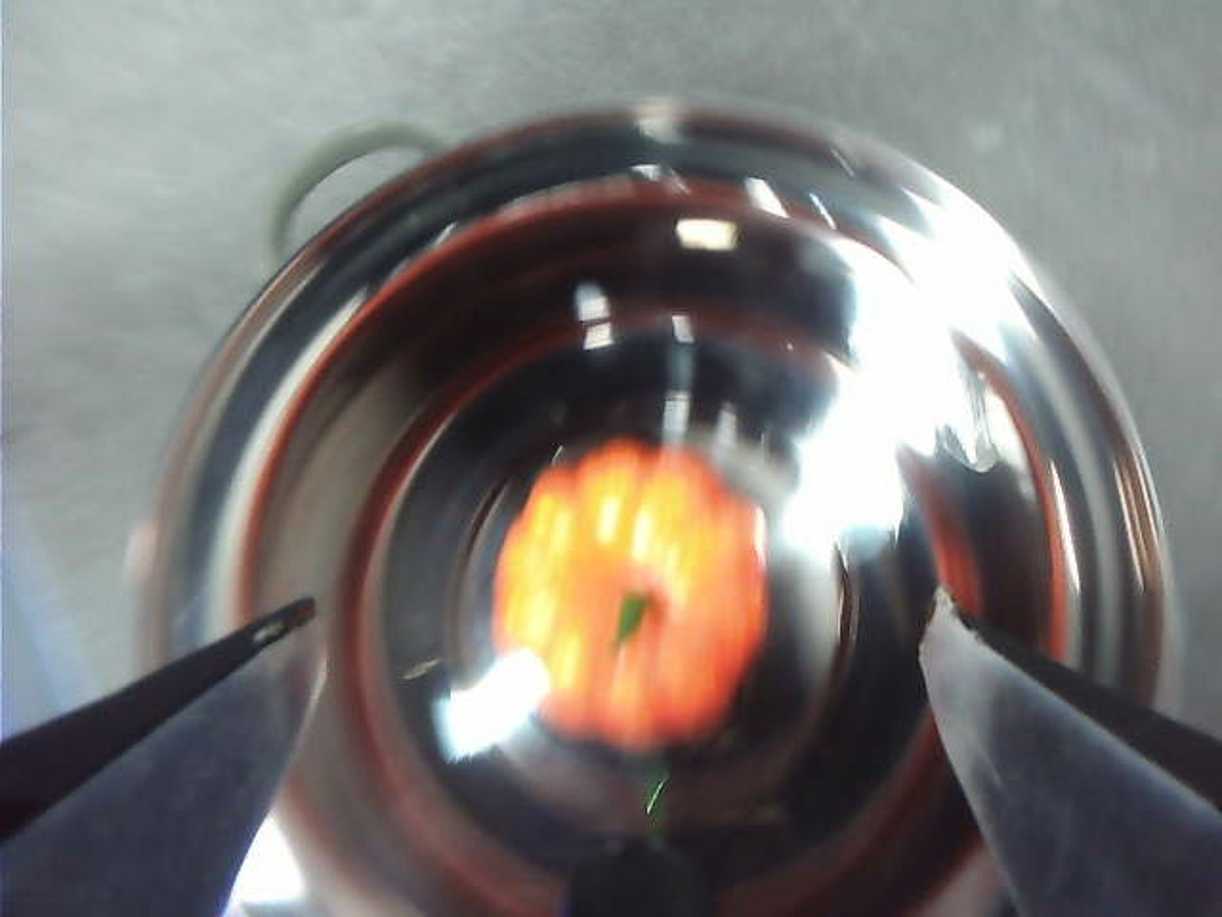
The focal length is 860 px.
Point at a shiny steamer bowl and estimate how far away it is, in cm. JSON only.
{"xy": [770, 297], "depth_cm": 26.0}
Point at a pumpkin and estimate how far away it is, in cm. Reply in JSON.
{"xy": [631, 583], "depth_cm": 22.7}
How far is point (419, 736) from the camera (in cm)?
25.1
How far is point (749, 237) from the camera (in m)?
0.24
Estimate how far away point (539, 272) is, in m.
0.25
